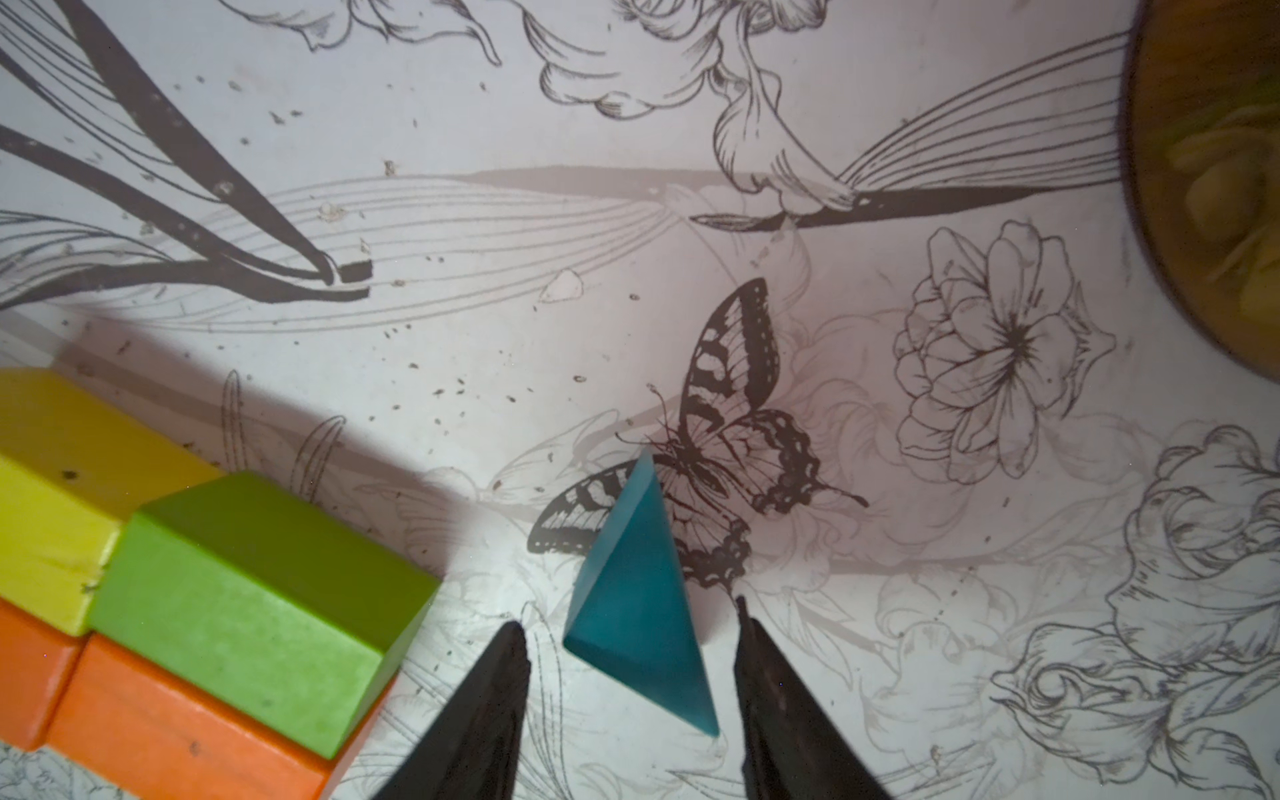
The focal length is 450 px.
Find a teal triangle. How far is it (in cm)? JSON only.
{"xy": [629, 631], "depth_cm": 9.4}
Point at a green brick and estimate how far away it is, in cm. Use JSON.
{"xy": [247, 593], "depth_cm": 9.7}
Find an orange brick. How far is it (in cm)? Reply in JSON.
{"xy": [140, 726], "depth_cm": 10.0}
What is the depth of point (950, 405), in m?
0.12
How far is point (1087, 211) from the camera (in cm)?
11.6
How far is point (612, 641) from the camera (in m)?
0.10
